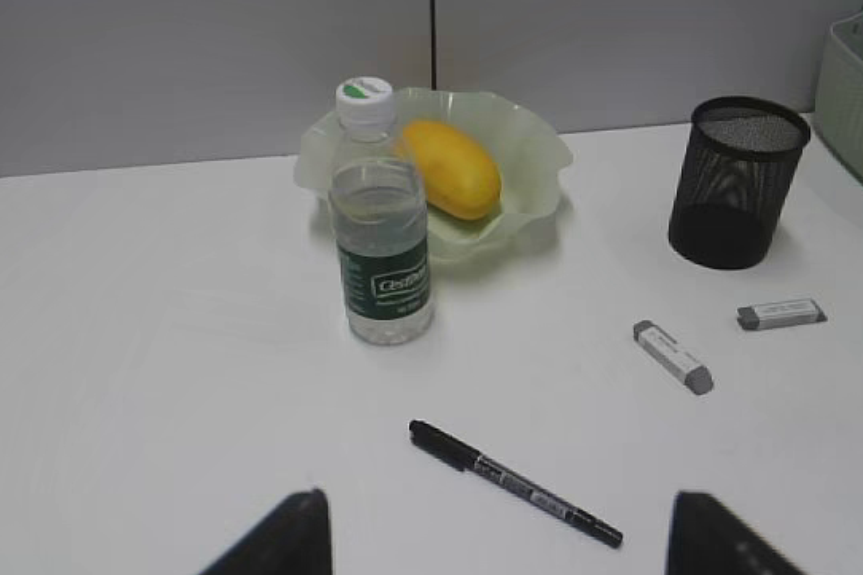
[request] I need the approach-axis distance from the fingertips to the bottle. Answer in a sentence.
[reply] Measured along the approach axis, the fingertips are short of the bottle by 35.3 centimeters.
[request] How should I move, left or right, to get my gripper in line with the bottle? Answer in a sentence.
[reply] To grasp the bottle, the jaws have to slide left.
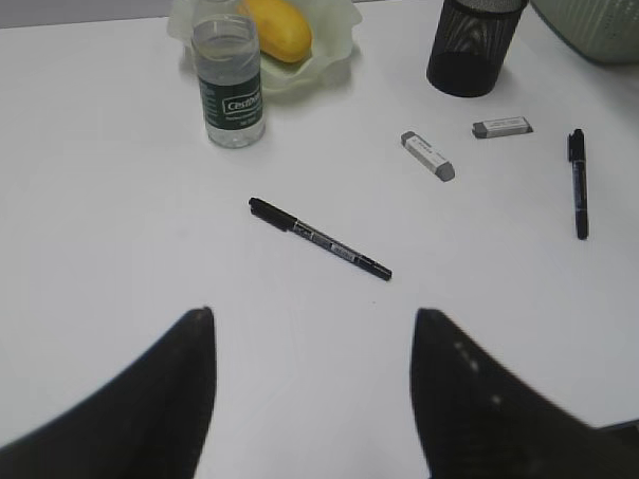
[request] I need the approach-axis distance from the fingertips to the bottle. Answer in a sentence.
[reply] Measured along the approach axis, the fingertips are short of the bottle by 35.4 centimeters.
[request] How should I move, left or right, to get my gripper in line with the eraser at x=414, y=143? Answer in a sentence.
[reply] To grasp the eraser at x=414, y=143, the jaws have to slide right.
